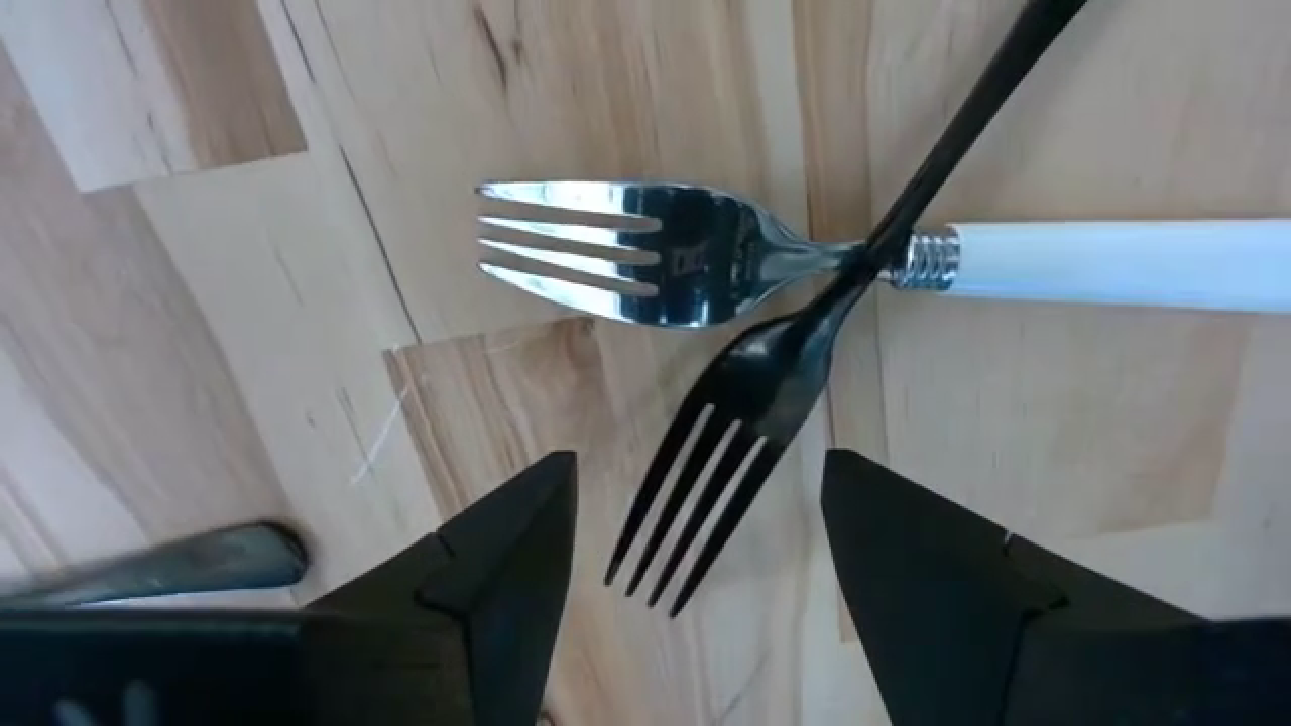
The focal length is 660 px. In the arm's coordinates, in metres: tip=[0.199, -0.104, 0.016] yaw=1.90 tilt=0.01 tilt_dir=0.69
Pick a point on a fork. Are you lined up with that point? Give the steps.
Fork: at (751, 400)
Where the gripper would land: (701, 430)
Gap right in the picture ≈ 0.010 m
Gap up in the picture ≈ 0.007 m
Picture right, in the arm's axes = (cos(yaw), sin(yaw)) = (cos(1.90), sin(1.90)) = (-0.323, 0.946)
Picture up, in the arm's axes = (-sin(yaw), cos(yaw)) = (-0.946, -0.323)
Move = gap right * picture right + gap up * picture up = 0.010 * (-0.323, 0.946) + 0.007 * (-0.946, -0.323) = (-0.010, 0.007) m
Target = tip + move = (0.199, -0.104) + (-0.010, 0.007) = (0.189, -0.097) m
Distance to move = sqrt((-0.010)^2 + 0.007^2) = 0.012 m
Lined up (within 0.02 m)? 0.012 < 0.02, so yes
